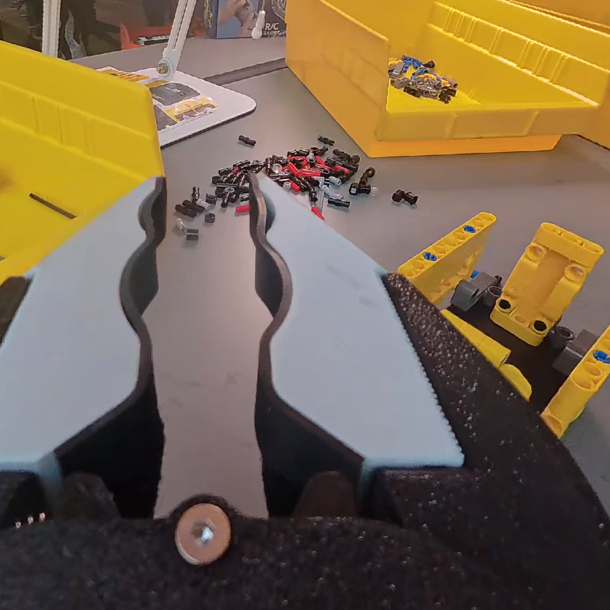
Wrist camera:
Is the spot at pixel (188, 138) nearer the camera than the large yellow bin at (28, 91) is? no
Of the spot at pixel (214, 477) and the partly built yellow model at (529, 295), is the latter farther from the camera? yes
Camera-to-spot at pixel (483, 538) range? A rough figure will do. 7 centimeters
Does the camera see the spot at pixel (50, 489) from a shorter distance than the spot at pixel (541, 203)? yes
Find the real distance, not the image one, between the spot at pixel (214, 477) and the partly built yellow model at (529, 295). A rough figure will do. 16 centimeters
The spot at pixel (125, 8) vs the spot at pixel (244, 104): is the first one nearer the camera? no
